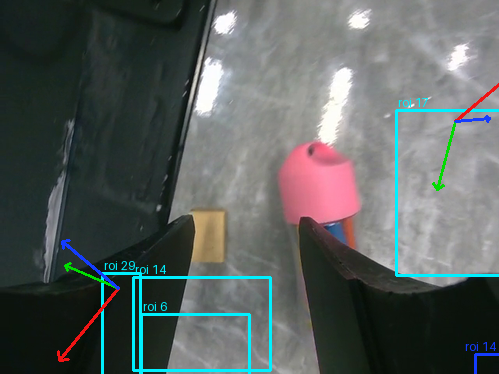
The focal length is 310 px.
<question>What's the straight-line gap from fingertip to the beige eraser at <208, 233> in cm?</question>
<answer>5 centimetres</answer>
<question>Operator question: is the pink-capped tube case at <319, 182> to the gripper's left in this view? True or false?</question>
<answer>False</answer>
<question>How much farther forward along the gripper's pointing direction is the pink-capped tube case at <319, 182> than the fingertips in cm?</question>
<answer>2 centimetres</answer>
